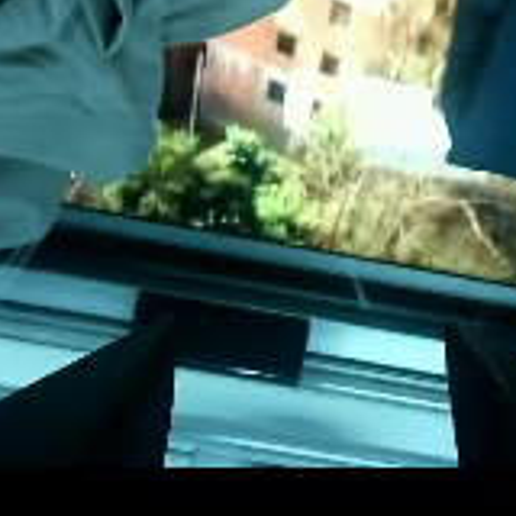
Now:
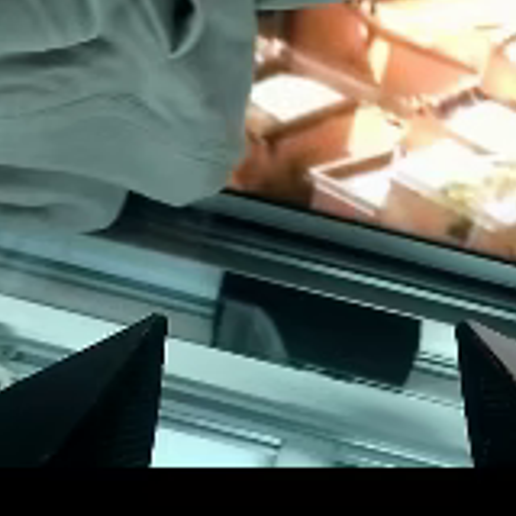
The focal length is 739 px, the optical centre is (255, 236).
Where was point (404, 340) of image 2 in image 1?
[296, 339]
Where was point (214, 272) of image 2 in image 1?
[134, 291]
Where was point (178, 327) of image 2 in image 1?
hidden
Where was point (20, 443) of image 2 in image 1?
on the gripper
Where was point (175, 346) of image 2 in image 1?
hidden
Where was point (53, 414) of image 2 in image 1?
on the gripper
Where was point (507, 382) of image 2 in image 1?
on the gripper
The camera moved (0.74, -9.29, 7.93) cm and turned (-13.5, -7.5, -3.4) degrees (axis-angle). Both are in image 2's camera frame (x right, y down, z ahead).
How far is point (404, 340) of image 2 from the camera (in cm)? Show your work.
Same point in image 1: (296, 339)
Lens distortion: small
Without the rotation = (296, 339) rotated by (13.5, 7.5, 3.4) degrees = (393, 169)
Shift in y = 169 − 340 = -171 px
Pixels from centre = 169 − 236 = -67 px
Depth = (focal length × move down − pixels from centre × move ahead) / shift = (739 × (-9.29) − (-67) × 7.93) / (-171) = (-6865.31 − (-531.31)) / (-171) = -6334 / (-171) = 37.0 cm
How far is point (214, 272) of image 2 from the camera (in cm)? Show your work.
Same point in image 1: (134, 291)
Lens distortion: small
Without the rotation = (134, 291) rotated by (13.5, 7.5, 3.4) degrees = (234, 112)
Shift in y = 112 − 272 = -160 px
Pixels from centre = 112 − 236 = -124 px
Depth = (focal length × move down − pixels from centre × move ahead) / shift = (739 × (-9.29) − (-124) × 7.93) / (-160) = (-6865.31 − (-983.32)) / (-160) = -5881.99 / (-160) = 36.8 cm
